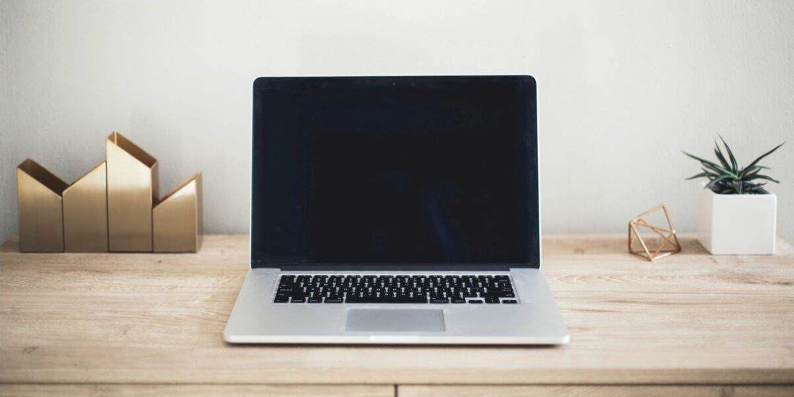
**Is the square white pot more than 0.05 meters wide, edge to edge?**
Yes.

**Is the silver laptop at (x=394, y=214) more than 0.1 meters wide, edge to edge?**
Yes.

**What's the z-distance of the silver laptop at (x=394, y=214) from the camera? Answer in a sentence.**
From where the picture was taken, the silver laptop at (x=394, y=214) is about 1.21 meters away.

